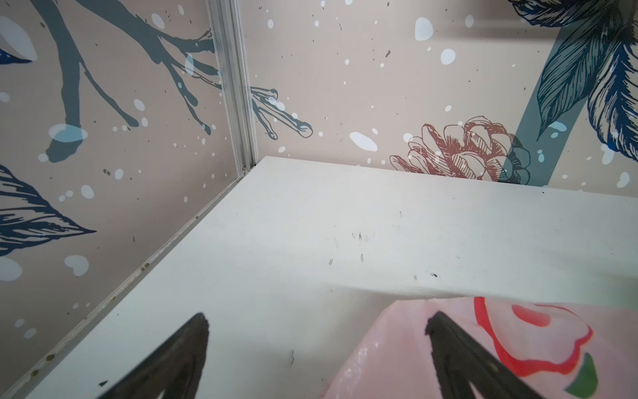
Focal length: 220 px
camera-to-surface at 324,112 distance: 0.477 m
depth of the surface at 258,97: 0.490 m
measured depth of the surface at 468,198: 0.400 m
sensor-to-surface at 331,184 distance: 0.430 m
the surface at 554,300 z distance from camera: 0.239 m
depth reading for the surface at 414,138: 0.463 m
